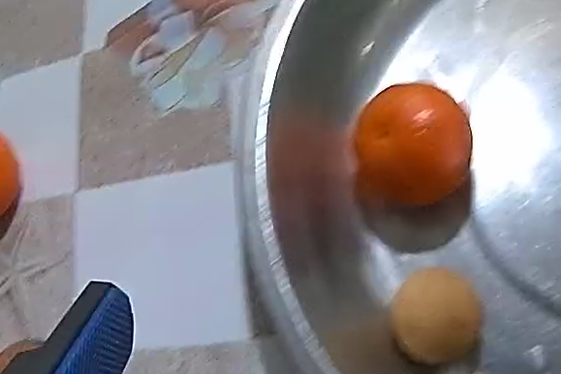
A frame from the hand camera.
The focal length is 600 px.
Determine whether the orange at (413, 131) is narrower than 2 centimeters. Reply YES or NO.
NO.
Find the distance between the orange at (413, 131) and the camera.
About 16.3 centimeters from the camera.
